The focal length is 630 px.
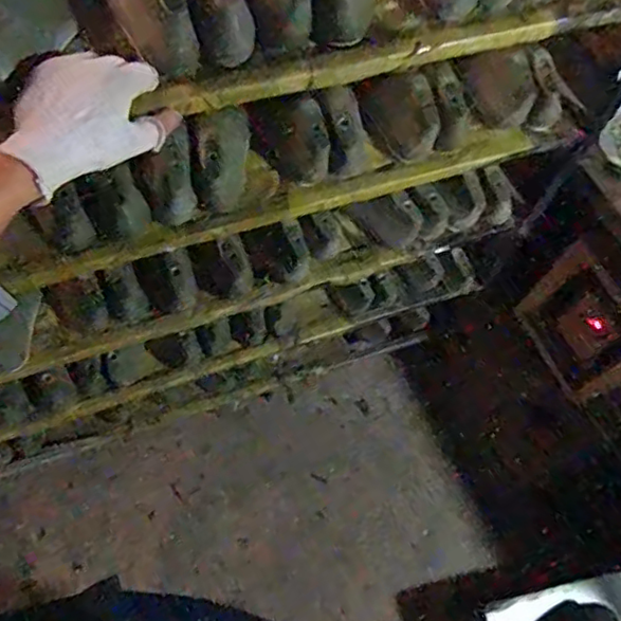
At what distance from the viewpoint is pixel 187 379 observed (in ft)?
3.88

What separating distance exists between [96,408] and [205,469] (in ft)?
1.32

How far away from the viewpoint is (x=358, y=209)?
101.1 centimetres

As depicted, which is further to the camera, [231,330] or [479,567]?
[479,567]

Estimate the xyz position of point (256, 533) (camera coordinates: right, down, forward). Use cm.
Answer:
(-12.8, 52.5, 147.1)

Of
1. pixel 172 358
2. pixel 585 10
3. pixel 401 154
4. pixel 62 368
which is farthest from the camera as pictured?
pixel 172 358

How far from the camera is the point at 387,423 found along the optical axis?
60.93 inches

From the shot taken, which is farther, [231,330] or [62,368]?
[231,330]

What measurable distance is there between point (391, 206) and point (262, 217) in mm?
280

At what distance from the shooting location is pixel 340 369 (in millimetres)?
1515

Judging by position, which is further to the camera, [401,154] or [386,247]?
[386,247]

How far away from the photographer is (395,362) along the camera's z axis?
1.52 m

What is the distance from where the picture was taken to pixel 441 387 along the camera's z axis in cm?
153.9

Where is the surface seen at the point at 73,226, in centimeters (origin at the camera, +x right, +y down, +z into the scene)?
(-28.4, -10.0, 73.6)

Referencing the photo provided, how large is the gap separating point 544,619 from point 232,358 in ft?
2.49

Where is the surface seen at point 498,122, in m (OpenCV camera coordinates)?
(0.264, -0.265, 0.895)

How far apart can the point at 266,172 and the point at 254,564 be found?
0.99m

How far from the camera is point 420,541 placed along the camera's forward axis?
1.47 meters

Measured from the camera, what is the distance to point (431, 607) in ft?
4.34

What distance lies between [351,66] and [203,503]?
112.3 centimetres

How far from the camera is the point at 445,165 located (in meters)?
0.88

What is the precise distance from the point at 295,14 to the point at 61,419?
2.767ft

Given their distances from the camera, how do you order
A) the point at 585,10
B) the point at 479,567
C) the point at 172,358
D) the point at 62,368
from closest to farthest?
the point at 585,10
the point at 62,368
the point at 172,358
the point at 479,567
